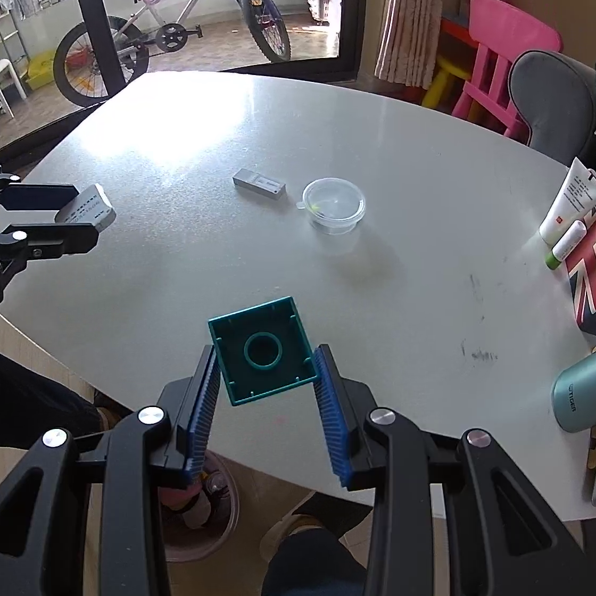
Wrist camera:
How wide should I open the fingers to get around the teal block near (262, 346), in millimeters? 32 mm.
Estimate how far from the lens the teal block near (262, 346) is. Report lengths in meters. 0.113 m.
